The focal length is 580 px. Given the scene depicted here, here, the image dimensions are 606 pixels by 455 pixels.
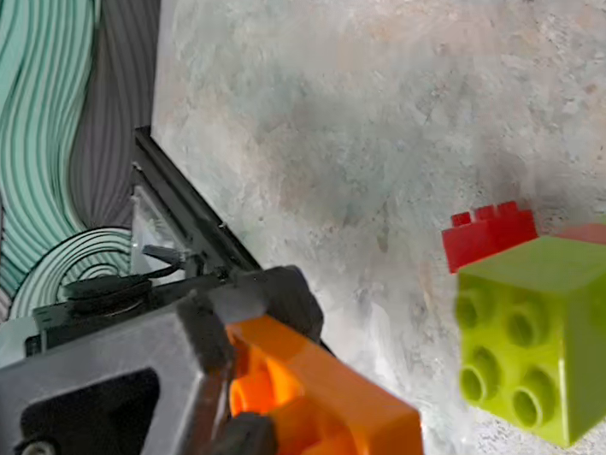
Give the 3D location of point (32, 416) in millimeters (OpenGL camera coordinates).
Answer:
(-63, -41, -172)

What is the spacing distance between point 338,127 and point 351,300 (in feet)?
0.345

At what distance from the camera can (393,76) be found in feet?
1.054

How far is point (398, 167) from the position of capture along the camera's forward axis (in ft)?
1.078

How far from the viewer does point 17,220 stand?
76.7 centimetres

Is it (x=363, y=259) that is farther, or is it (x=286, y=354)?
(x=363, y=259)

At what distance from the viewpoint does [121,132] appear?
0.775m

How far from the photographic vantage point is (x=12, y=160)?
2.403 ft

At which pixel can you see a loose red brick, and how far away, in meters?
(485,233), 0.247 meters

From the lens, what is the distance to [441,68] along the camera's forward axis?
28.7 centimetres

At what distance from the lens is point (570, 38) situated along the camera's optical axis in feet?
0.720

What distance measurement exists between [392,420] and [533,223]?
0.192 meters

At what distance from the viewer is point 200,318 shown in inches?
5.08

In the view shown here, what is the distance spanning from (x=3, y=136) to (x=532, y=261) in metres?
0.697

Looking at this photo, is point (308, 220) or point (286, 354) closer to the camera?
point (286, 354)

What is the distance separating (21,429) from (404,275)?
21.1cm

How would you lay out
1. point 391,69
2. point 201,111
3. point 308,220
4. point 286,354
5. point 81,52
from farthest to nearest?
1. point 81,52
2. point 201,111
3. point 308,220
4. point 391,69
5. point 286,354

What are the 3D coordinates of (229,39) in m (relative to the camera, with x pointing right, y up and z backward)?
(-0.062, 0.157, -0.520)
